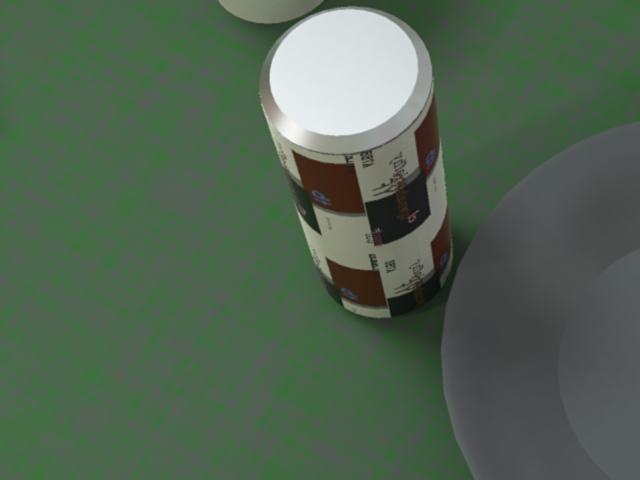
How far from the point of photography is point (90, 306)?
0.53m

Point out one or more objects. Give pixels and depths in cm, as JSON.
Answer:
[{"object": "can", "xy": [362, 156], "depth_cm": 39.5}]

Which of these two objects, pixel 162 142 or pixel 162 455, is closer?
pixel 162 455

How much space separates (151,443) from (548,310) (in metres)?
0.16

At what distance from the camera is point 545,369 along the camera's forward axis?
485 mm

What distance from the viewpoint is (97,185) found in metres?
0.55

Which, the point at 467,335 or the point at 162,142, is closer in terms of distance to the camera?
the point at 467,335

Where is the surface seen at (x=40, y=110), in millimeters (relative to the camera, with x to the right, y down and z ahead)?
(-121, -56, 574)

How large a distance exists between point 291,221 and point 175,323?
62 millimetres

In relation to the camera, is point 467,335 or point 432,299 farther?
point 432,299

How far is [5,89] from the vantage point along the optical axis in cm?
58.1

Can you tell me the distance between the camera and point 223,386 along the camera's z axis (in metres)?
0.51

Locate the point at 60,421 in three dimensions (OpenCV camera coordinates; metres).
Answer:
(-0.099, 0.069, 0.508)

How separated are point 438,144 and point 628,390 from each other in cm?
12.2

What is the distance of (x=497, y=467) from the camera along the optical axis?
45.6cm

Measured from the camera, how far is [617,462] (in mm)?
468

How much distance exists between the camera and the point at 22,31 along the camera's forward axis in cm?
59.4
